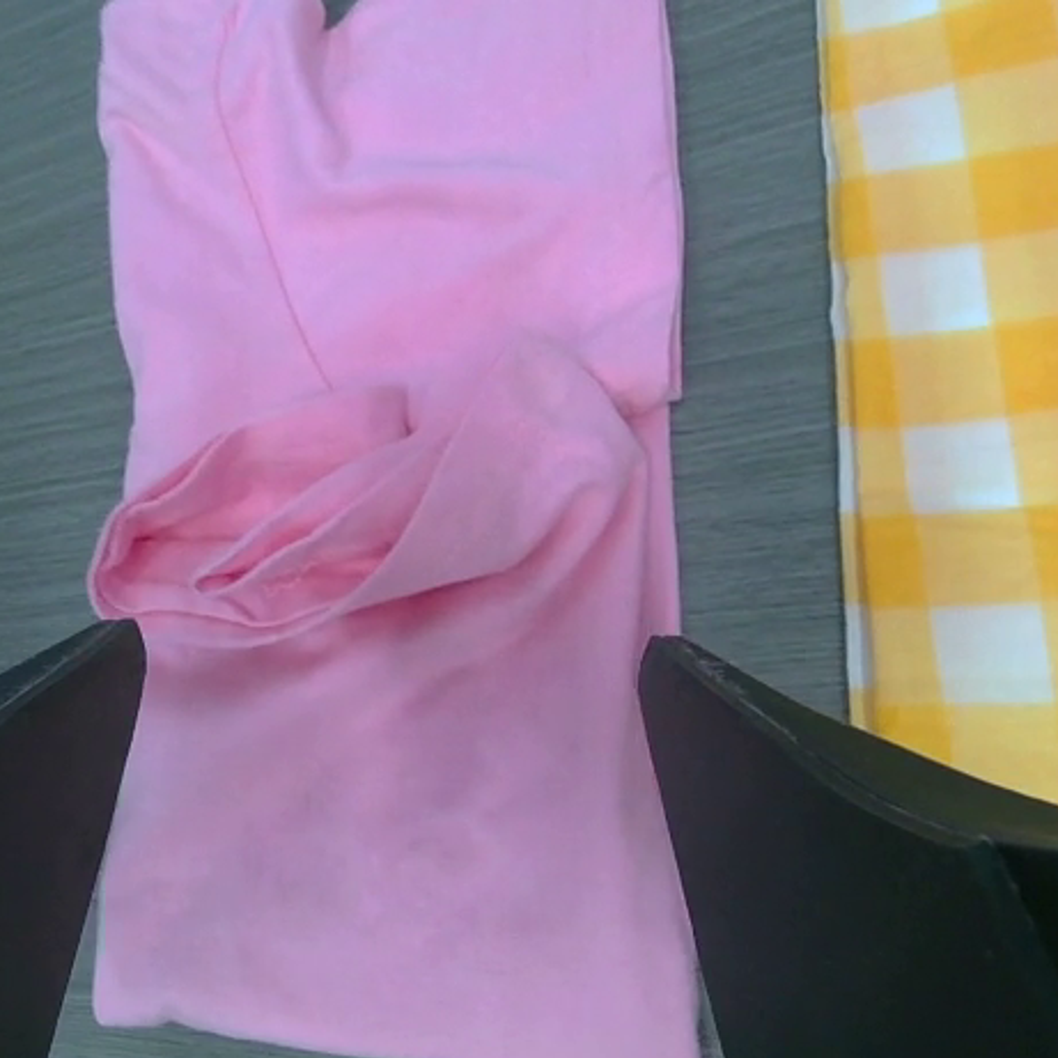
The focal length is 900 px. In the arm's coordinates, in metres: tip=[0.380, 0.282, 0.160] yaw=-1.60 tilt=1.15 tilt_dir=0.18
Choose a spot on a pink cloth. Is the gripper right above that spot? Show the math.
Pink cloth: at (386, 549)
Spot straight below the gripper: (580, 702)
Offset right in the picture ≈ -0.050 m
Offset up in the picture ≈ 0.044 m
Picture right, in the arm's axes = (cos(yaw), sin(yaw)) = (cos(-1.60), sin(-1.60)) = (-0.029, -1.000)
Picture up, in the arm's axes = (-sin(yaw), cos(yaw)) = (1.000, -0.029)
Move = offset right × picture right + offset up × picture up = -0.050 × (-0.029, -1.000) + 0.044 × (1.000, -0.029) = (0.045, 0.049) m
Target = tip + move = (0.380, 0.282) + (0.045, 0.049) = (0.425, 0.331) m
Length of the move = √(0.045² + 0.049²) = 0.067 m
Lined up (within 0.02 m)? 0.067 ≥ 0.02, so no
